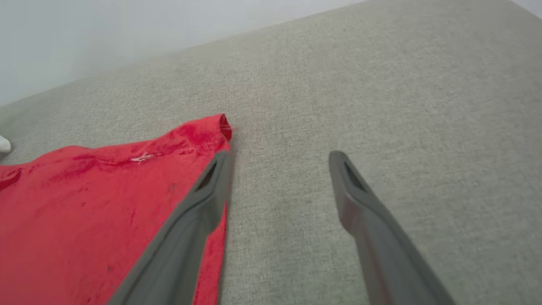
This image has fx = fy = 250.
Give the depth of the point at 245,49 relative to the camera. ~29.0 cm
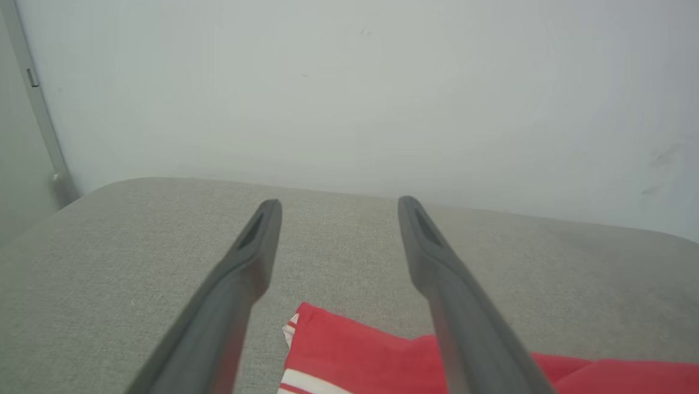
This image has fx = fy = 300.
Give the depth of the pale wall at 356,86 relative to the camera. ~57.9 cm
